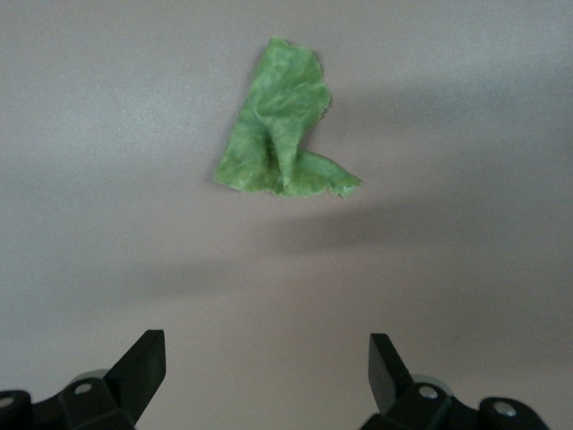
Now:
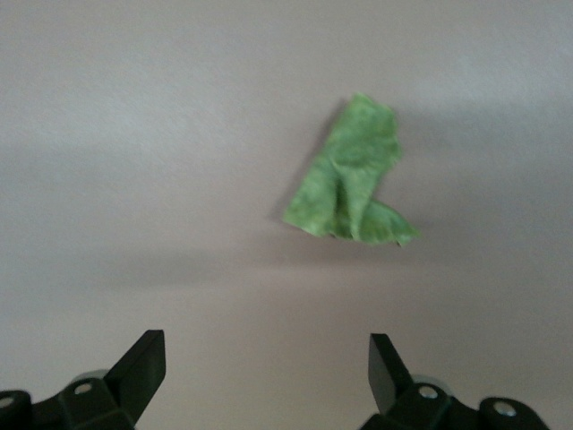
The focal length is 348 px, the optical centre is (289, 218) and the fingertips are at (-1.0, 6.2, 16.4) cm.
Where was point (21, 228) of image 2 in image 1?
out of view
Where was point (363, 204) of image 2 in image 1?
[292, 154]
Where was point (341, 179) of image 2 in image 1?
[268, 131]
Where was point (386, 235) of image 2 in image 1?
[322, 186]
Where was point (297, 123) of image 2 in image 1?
[218, 78]
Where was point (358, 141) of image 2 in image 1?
[280, 89]
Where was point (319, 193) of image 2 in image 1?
[245, 148]
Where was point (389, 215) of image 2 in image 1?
[325, 166]
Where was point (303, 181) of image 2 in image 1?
[230, 138]
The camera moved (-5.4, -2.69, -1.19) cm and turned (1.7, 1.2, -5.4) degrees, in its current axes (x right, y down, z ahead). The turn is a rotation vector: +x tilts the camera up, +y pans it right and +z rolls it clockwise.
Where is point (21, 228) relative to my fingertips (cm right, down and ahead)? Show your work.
In image 1: out of view, so can't triangulate
Depth by eye ≈ 29.4 cm
Right of the camera ≈ -22.9 cm
Down from the camera ≈ 0.9 cm
From the fingertips = (right, down, depth) - fingertips = (-22.9, 0.9, 29.4) - (-1.0, 6.2, 16.4) = (-21.9, -5.3, 13.0) cm
Between the fingers? no
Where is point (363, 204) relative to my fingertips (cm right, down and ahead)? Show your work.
In image 1: (292, 154)
Lens distortion: small
Without the rotation = (292, 154) rotated by (-1.7, -1.2, 5.4) degrees = (290, 165)
Parallax in x = 290 - 363 = -73 px
Pixels from centre = 290 - 289 = 1 px
Depth = (focal length · move right - pixels from centre · move ahead) / parallax = (348 · (-5.4) - 1 · (-1.19)) / (-73) = (-1879.2 - (-1.19)) / (-73) = -1878.01 / (-73) = 25.7 cm
Right of the camera = (x - centre x) · depth / focal length = (363 - 289) · 25.7 / 348 = 5.5 cm
Down from the camera = (y - centre y) · depth / focal length = (204 - 218) · 25.7 / 348 = -1.0 cm
From the fingertips = (right, down, depth) - fingertips = (5.5, -1.0, 25.7) - (-1.0, 6.2, 16.4) = (6.5, -7.2, 9.3) cm
Between the fingers? no
